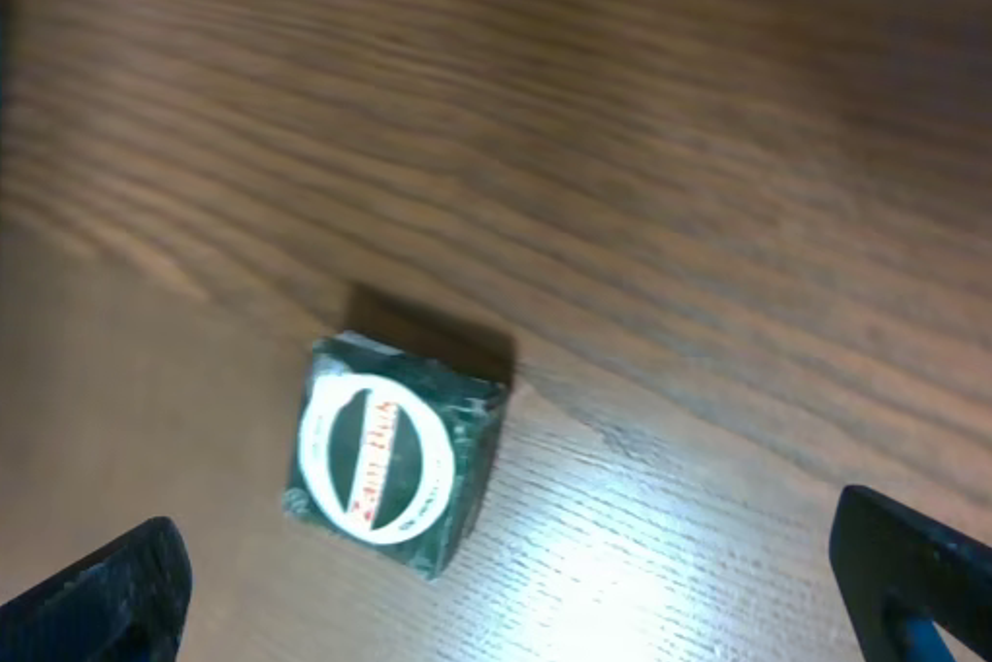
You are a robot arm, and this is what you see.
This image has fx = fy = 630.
Is the small green Zam-Buk box seen at x=402, y=420 within 2 cm of the gripper's line of approach? (Y/N)

N

how much further does the gripper need to advance to be level with the small green Zam-Buk box seen at x=402, y=420
(Unit: centimeters) Reply in plain English.

The small green Zam-Buk box seen at x=402, y=420 is 9.4 cm ahead.

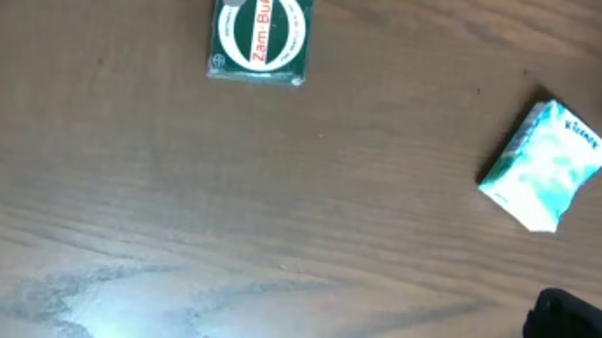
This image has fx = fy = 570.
Is the small green Zam-Buk box seen at x=266, y=9 within 4 cm of the gripper's line of approach? (Y/N)

Y

how much further does the gripper need to advance to be level with the small green Zam-Buk box seen at x=266, y=9
(Unit: centimeters) Reply in plain English.

The small green Zam-Buk box seen at x=266, y=9 is 28.7 cm ahead.

